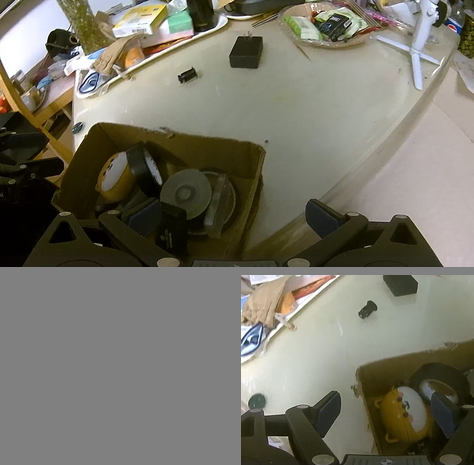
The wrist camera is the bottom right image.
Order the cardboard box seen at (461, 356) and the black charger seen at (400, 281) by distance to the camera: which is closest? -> The cardboard box.
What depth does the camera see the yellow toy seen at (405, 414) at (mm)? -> 229mm.
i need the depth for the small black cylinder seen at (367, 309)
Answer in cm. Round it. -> 40cm.
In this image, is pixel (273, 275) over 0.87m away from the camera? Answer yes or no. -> No.
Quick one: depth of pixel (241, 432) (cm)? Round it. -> 8cm.
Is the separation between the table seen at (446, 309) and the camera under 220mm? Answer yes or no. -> No.
